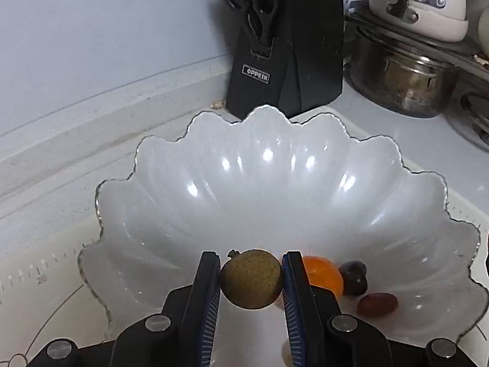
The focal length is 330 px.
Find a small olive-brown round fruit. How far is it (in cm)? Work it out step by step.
Pixel: (249, 279)
Edges: (247, 250), (254, 309)
Span in the image = √((254 - 247)² + (309 - 250)²) = 59 px
Real span ≈ 2.1 cm
Depth = focal length × real span / span in the image = 330 × 2.1 / 59 = 11.7 cm
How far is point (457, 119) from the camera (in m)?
0.511
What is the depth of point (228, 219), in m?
0.290
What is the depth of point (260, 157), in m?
0.311
